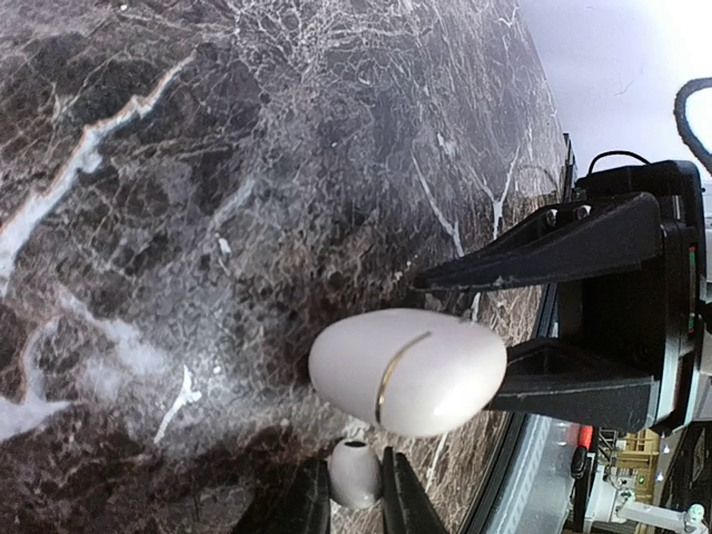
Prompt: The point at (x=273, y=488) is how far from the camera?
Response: I'd say 9 cm.

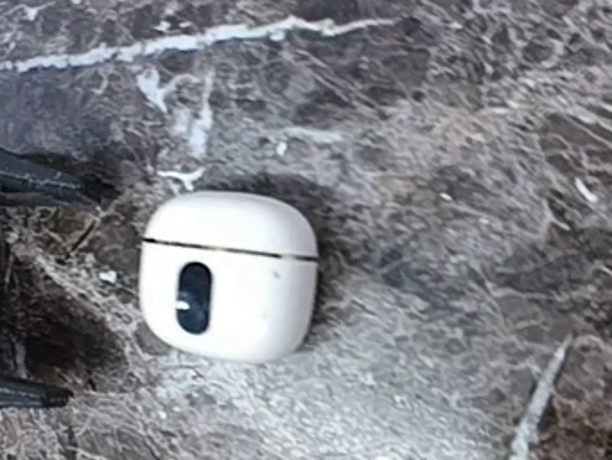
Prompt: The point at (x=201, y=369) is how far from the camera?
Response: I'd say 18 cm.

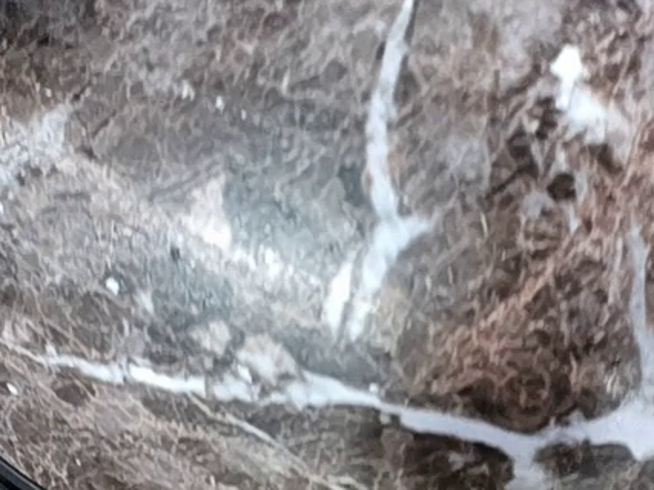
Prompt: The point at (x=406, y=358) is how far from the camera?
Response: I'd say 11 cm.

